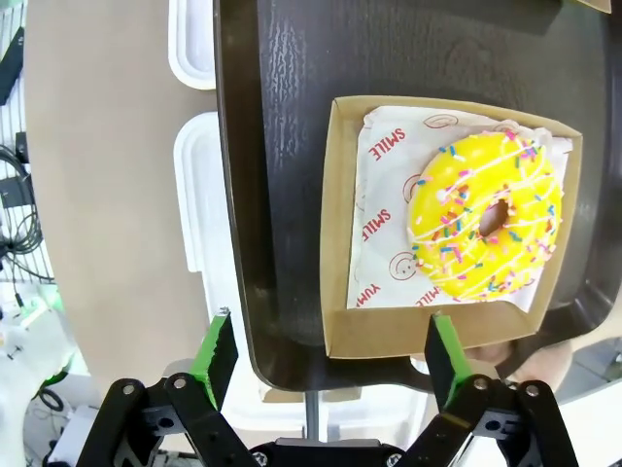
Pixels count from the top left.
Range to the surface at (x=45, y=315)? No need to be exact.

About 567 millimeters from the camera.

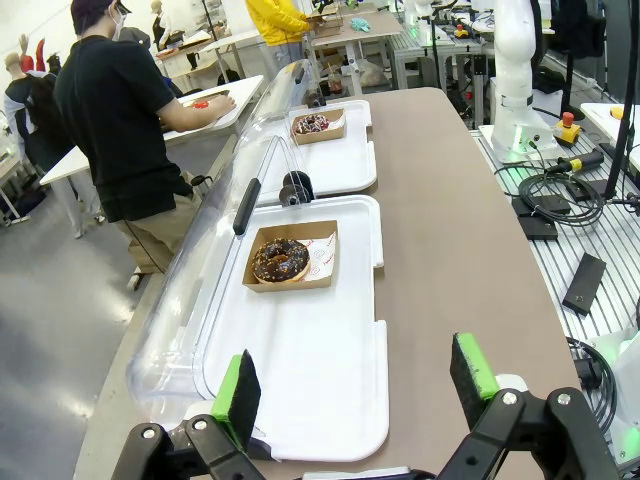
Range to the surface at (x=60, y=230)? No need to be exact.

About 2758 millimeters from the camera.

